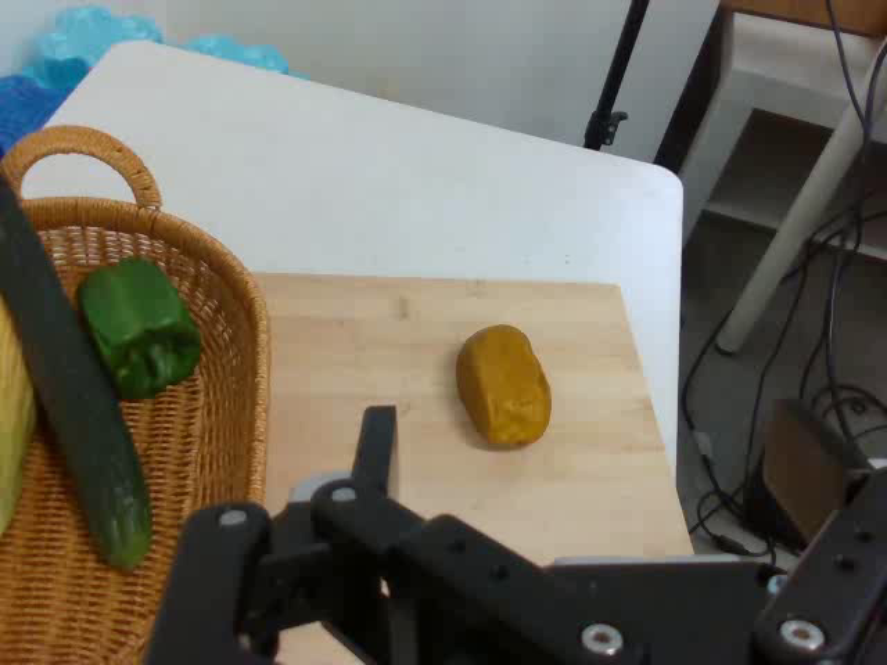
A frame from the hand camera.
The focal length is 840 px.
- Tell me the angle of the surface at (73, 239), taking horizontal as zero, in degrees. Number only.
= 68
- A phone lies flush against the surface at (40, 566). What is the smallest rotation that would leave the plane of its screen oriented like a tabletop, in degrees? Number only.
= 1
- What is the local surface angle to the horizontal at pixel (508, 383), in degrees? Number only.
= 13
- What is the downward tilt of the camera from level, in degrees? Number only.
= 49
